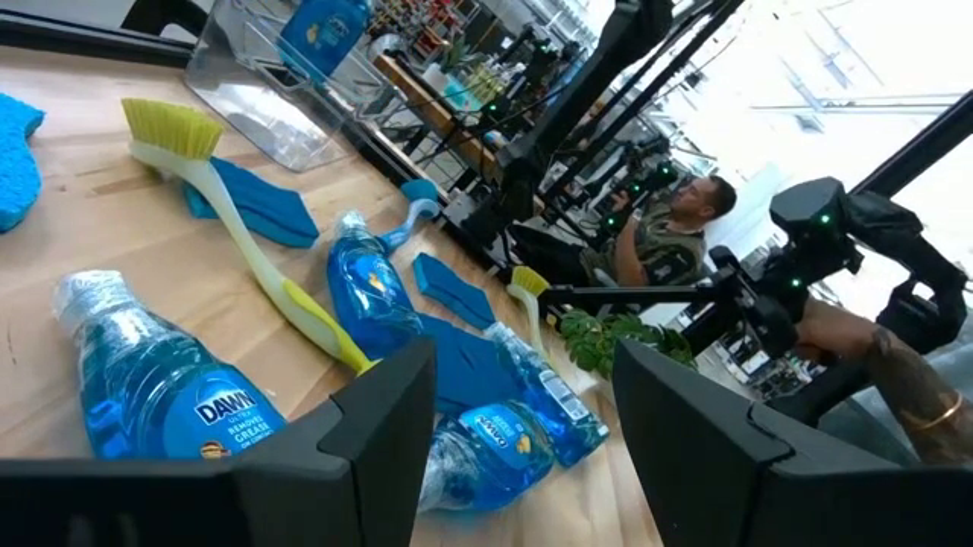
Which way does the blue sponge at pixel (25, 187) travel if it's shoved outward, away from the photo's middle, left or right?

Left.

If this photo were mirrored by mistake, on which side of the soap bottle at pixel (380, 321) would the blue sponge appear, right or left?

Right.

